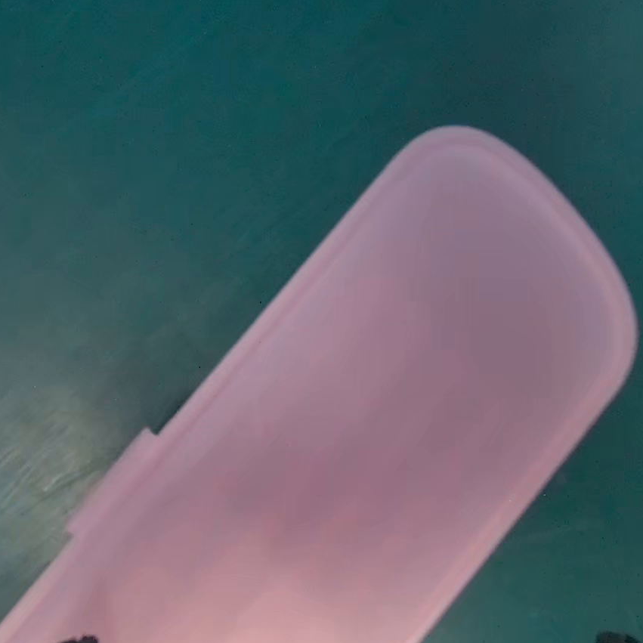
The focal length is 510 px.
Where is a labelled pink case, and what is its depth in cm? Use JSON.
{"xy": [285, 532], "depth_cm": 12.5}
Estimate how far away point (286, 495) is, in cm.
12.5
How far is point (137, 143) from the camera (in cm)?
11.3
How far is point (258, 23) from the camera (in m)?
0.12
